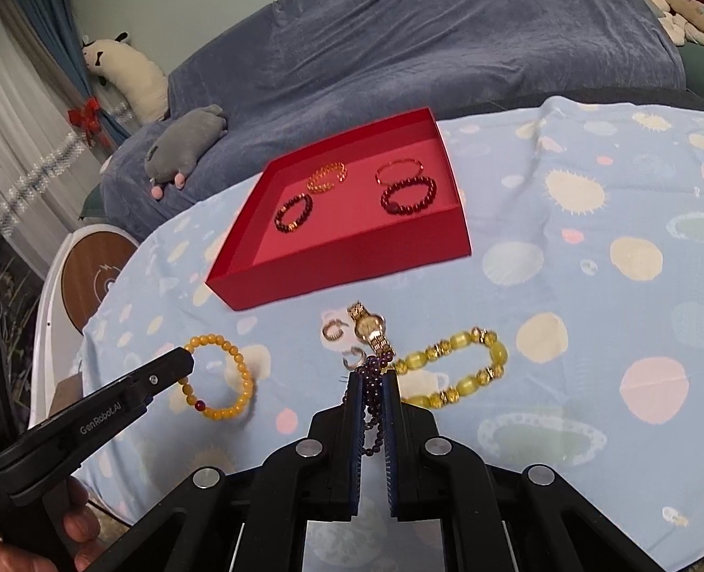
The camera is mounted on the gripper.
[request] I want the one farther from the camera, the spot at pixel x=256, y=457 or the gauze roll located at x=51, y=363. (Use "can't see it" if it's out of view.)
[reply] can't see it
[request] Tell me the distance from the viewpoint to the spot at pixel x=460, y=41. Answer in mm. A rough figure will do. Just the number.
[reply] 891
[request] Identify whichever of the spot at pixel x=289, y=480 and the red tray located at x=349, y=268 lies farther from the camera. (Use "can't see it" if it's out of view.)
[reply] red tray located at x=349, y=268
